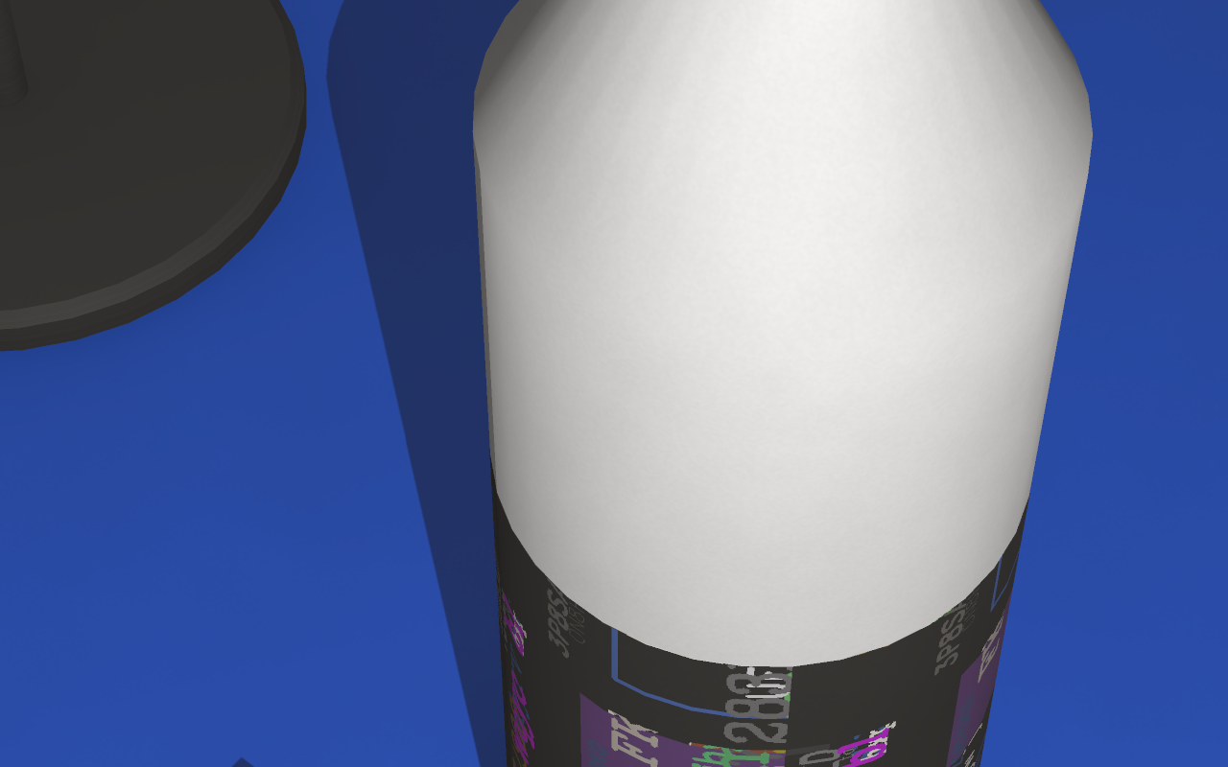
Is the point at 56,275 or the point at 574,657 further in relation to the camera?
the point at 56,275

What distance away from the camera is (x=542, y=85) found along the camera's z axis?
41.9 centimetres

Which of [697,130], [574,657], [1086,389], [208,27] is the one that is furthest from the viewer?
[208,27]

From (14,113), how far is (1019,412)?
35.4 cm

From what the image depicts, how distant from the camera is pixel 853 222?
0.405m

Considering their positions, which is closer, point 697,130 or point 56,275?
point 697,130

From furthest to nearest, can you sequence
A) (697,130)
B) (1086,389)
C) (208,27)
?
(208,27)
(1086,389)
(697,130)

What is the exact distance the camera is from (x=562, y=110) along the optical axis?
1.362 ft

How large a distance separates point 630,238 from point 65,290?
0.316 metres

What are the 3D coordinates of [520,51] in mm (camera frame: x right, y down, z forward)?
(-13, -46, 428)

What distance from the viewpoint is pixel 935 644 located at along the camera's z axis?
0.485m

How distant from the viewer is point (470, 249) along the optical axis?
726 mm

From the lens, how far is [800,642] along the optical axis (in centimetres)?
46.8

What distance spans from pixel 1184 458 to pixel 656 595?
0.256 metres

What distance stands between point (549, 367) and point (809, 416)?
4.0 cm

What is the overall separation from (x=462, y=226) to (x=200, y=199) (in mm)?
62

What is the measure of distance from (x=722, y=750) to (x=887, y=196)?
4.87 inches

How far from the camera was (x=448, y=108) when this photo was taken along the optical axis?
2.473 ft

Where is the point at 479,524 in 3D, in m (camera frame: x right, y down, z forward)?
(-0.030, 0.031, 0.678)

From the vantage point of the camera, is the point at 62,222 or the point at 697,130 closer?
the point at 697,130

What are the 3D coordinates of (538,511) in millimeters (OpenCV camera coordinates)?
(-12, 20, 472)

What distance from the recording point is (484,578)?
0.670 m

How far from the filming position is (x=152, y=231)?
0.711 meters
